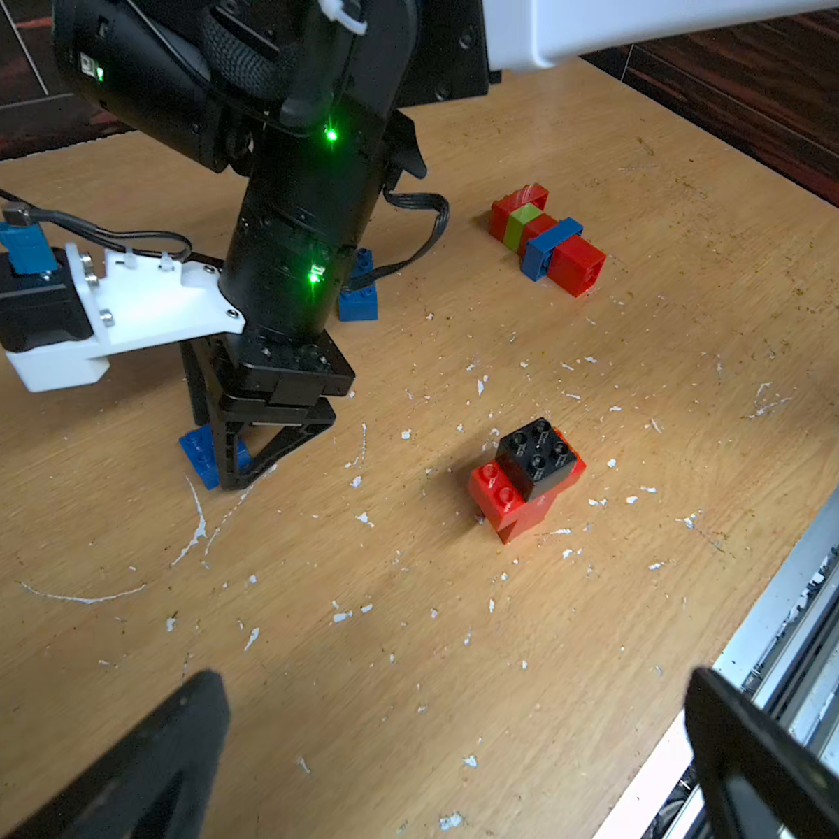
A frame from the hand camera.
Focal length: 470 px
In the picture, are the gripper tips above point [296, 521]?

no

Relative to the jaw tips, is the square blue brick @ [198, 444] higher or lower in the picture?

higher

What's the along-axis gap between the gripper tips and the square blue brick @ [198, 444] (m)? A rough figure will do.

0.20

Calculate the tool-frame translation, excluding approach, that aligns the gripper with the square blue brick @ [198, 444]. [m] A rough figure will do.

left 0.15 / down 0.06

